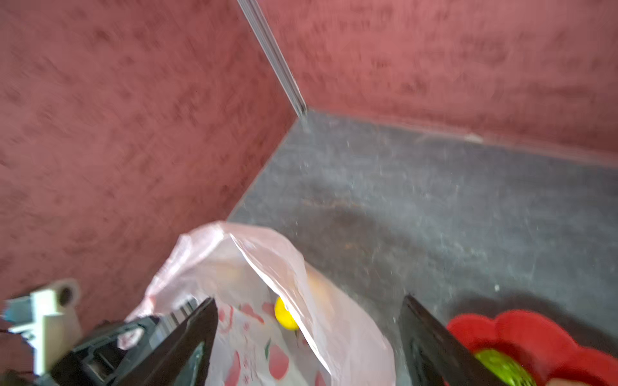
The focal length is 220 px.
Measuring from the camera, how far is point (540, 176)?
43.2 centimetres

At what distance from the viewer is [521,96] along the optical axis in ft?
1.342

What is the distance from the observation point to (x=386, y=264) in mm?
468

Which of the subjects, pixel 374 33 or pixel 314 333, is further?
pixel 374 33

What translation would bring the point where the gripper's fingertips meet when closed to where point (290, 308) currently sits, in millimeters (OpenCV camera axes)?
(-16, 73, 146)

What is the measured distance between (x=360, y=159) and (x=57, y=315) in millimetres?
630

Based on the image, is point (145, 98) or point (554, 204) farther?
point (145, 98)

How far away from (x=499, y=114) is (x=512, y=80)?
0.082 meters

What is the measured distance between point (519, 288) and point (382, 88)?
490 millimetres

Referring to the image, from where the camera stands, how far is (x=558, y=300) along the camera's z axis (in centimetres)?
34.2

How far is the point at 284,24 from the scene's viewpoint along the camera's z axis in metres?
0.605

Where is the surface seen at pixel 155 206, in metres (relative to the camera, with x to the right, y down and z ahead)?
(-0.407, 0.042, 0.592)

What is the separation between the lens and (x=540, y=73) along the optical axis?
36.7 cm

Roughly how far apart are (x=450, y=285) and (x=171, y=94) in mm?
731

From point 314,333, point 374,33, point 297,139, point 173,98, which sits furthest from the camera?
point 297,139

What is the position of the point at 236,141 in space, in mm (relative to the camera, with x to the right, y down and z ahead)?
(-225, -149, 714)

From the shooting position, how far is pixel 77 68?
16.18 inches

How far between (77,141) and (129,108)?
0.376 ft

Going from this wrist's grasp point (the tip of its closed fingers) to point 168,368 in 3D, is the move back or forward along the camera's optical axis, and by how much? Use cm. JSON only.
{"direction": "back", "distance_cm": 3.1}

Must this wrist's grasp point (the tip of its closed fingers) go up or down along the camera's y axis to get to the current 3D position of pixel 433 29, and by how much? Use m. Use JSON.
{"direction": "up", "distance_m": 0.330}

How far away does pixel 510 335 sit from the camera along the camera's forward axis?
12.90 inches

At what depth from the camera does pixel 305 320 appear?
235 millimetres

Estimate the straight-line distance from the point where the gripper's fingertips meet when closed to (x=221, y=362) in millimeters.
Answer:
328

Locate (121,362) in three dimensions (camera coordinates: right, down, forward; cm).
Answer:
(-22.9, 20.1, 27.0)

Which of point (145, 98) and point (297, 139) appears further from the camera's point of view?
point (297, 139)

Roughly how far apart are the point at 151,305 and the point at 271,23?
2.282ft

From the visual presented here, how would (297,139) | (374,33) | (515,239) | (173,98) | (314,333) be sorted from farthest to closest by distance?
1. (297,139)
2. (173,98)
3. (374,33)
4. (515,239)
5. (314,333)
